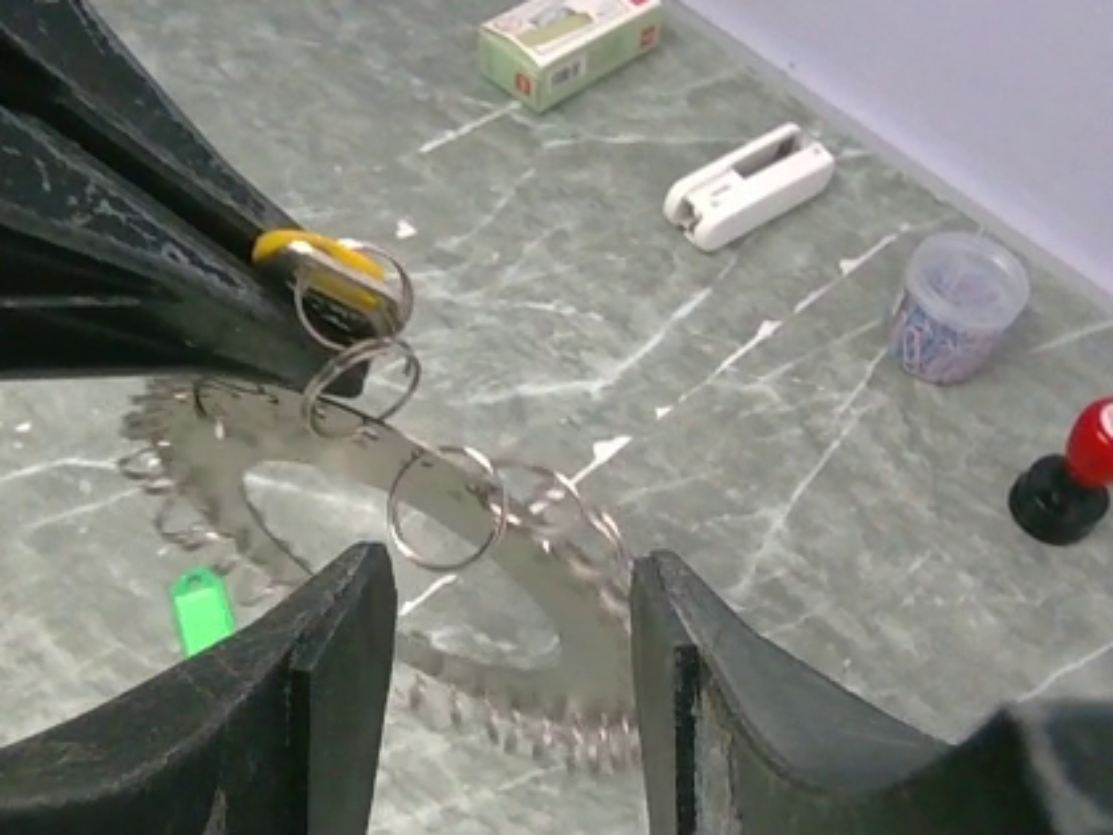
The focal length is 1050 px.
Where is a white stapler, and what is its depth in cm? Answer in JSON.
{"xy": [783, 168], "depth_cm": 59.3}
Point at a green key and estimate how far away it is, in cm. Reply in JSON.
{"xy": [200, 618], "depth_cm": 44.4}
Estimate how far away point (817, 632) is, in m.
0.467
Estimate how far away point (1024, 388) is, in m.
0.554
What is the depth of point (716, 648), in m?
0.100
